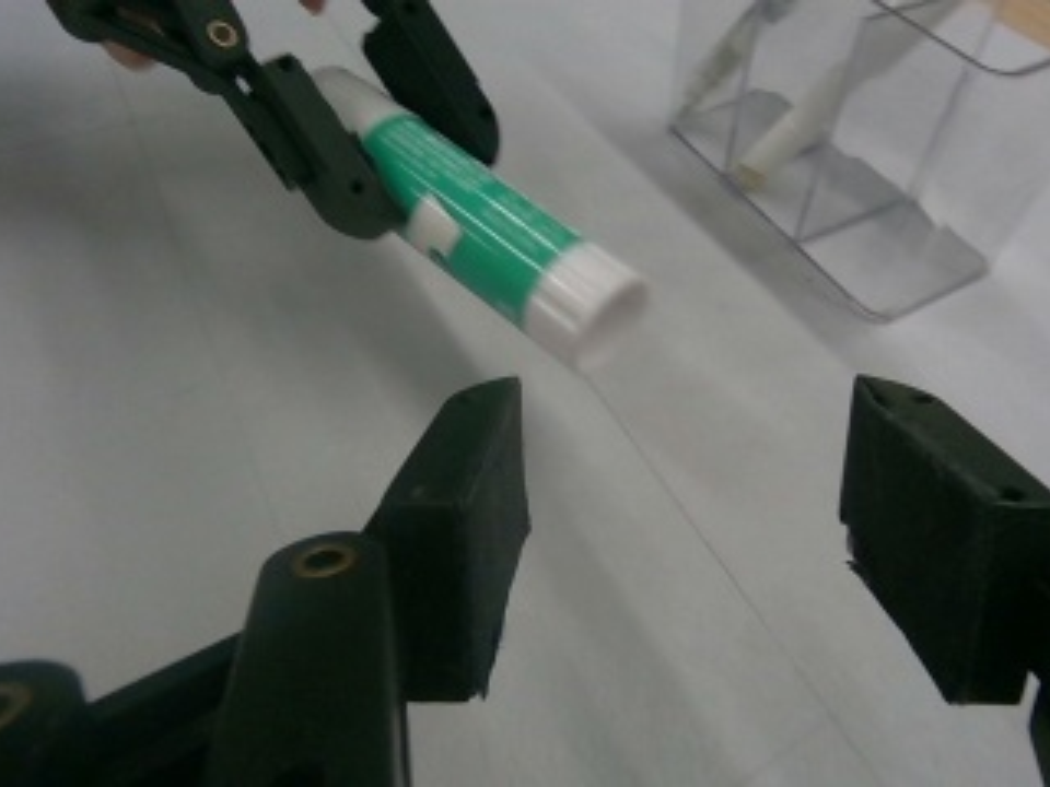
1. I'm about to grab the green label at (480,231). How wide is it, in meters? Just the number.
0.022
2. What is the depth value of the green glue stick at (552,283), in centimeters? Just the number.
14.3
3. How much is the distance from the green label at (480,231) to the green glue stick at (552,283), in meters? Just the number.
0.020
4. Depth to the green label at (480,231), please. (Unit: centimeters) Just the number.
14.9
